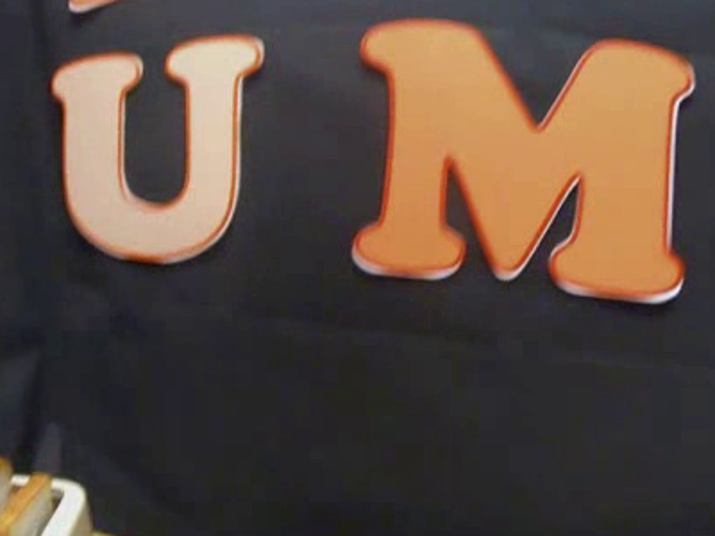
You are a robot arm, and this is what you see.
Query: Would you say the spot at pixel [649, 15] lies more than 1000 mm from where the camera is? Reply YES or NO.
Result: NO.
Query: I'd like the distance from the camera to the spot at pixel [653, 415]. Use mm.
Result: 606 mm.
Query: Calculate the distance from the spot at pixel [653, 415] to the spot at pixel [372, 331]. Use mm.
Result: 355 mm.
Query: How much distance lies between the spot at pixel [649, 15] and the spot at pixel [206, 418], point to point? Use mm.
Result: 812 mm.
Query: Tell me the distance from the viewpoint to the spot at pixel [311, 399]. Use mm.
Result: 696 mm.
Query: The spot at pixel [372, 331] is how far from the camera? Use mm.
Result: 670 mm.
